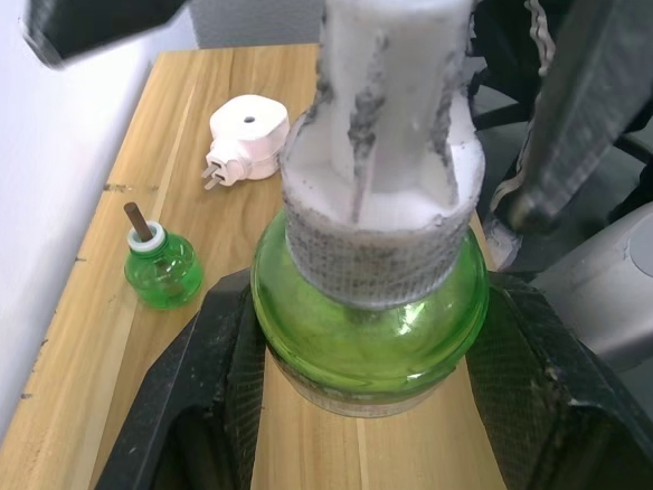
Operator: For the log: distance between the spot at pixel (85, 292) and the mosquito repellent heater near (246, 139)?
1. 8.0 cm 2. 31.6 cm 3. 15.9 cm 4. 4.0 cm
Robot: 3.
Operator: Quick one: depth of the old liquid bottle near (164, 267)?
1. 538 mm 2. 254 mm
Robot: 2.
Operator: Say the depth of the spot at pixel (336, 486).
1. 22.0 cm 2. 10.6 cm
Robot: 1.
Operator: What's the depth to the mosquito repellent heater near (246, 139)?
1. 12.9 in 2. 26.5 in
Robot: 1.
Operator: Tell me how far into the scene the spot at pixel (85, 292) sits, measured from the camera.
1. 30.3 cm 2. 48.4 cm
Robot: 1.
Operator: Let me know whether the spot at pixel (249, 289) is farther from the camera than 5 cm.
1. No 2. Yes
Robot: 2.
